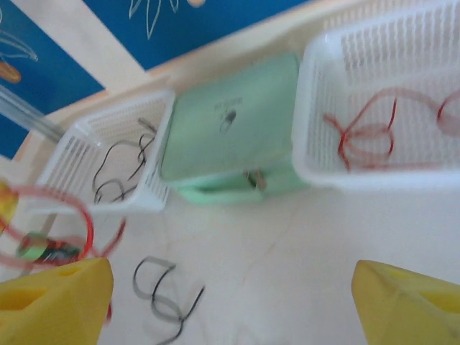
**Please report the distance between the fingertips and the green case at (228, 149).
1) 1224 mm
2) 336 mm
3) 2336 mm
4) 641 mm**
2) 336 mm

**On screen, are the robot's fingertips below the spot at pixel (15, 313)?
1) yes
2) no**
2) no

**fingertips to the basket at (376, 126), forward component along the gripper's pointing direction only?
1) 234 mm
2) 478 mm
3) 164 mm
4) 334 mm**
4) 334 mm

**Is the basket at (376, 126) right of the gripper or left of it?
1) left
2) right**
2) right

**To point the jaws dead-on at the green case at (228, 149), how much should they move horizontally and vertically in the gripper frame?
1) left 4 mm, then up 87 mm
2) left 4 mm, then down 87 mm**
2) left 4 mm, then down 87 mm

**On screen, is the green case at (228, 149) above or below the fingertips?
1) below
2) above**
2) above

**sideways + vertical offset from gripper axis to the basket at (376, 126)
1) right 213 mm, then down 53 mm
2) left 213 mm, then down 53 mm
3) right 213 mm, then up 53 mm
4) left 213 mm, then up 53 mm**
1) right 213 mm, then down 53 mm

